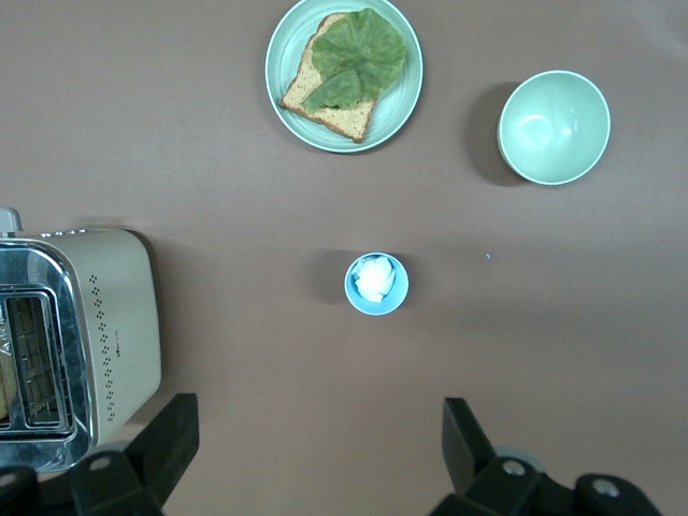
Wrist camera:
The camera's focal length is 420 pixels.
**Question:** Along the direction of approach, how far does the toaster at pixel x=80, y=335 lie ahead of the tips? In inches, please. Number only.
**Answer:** 10.0

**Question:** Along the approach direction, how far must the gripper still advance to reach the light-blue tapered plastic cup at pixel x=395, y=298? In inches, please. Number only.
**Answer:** 14.2

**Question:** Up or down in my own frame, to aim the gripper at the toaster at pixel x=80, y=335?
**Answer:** down

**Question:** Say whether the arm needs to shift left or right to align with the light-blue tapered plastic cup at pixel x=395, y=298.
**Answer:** right

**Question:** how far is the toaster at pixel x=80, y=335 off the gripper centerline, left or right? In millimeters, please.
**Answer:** 263 to the left

